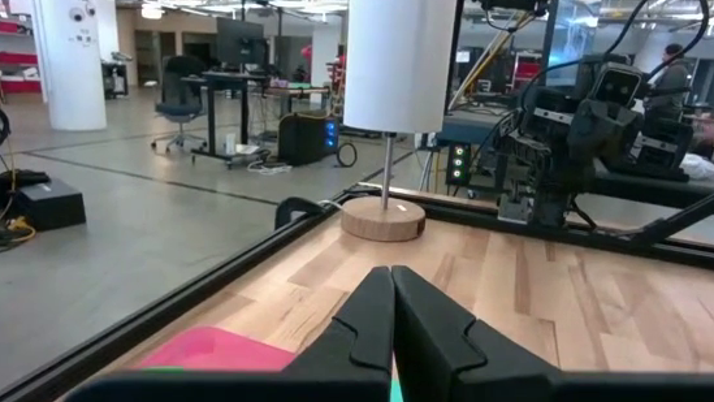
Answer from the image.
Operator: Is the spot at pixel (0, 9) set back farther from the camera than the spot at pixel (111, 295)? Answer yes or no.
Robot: yes
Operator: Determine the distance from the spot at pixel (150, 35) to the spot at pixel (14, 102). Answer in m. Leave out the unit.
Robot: 2.06
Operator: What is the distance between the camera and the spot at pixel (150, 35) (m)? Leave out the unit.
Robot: 5.85
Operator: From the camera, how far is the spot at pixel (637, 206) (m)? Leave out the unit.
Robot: 0.94
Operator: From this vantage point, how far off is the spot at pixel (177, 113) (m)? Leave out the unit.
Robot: 4.76
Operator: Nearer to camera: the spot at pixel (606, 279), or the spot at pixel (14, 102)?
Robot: spot at pixel (606, 279)
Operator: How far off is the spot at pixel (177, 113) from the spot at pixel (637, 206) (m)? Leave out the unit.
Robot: 4.77
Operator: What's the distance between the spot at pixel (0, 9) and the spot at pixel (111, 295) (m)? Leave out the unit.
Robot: 5.10
